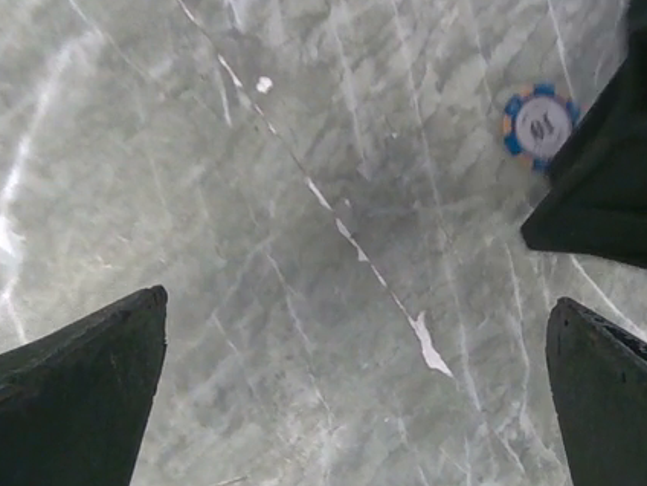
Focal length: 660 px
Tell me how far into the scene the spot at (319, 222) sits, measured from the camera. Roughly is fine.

0.29 m

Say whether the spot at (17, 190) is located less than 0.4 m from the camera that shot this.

yes

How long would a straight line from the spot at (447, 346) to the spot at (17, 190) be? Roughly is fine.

0.19 m

